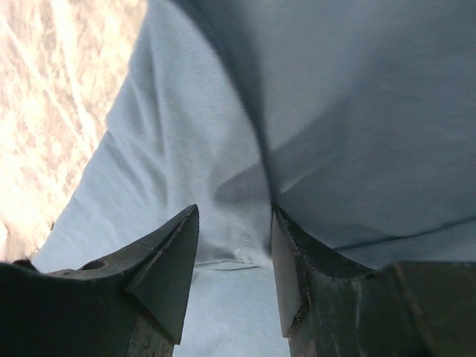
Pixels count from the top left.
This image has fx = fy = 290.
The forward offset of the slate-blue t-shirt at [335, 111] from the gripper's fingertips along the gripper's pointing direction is 1.0cm.
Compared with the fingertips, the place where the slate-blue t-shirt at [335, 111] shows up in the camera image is higher.
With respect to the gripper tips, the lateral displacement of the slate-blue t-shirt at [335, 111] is 4.0cm to the right.
